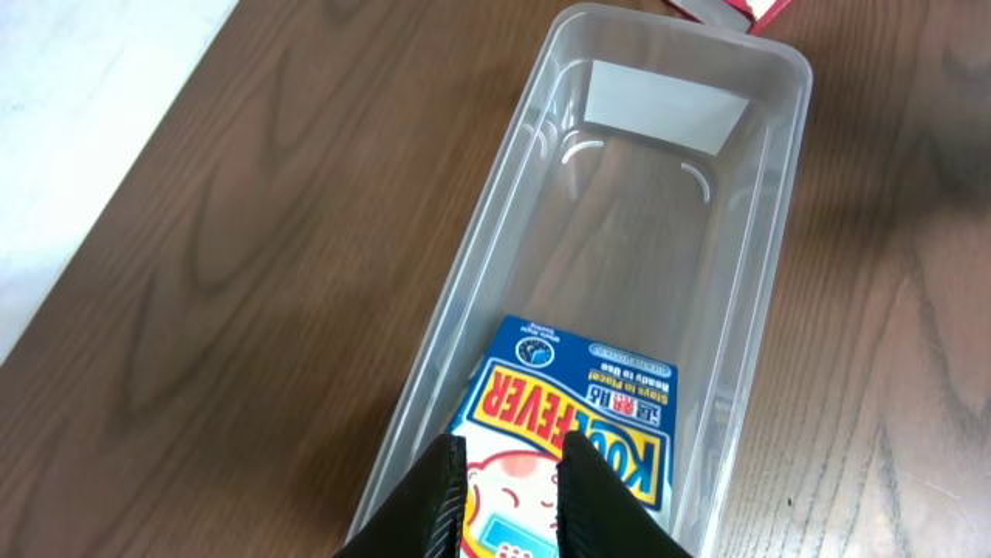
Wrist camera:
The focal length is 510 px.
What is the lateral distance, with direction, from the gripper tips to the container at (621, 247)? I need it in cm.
8.0 right
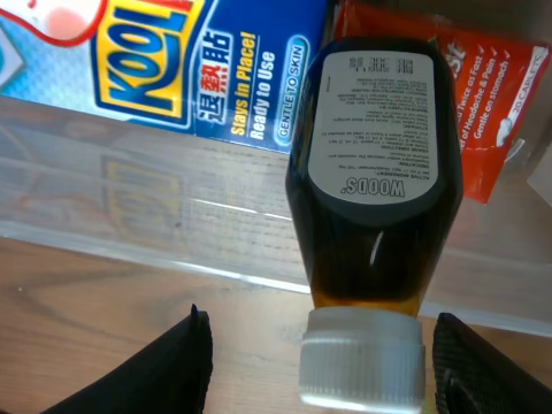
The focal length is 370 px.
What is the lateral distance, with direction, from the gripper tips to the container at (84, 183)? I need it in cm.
12.5 left
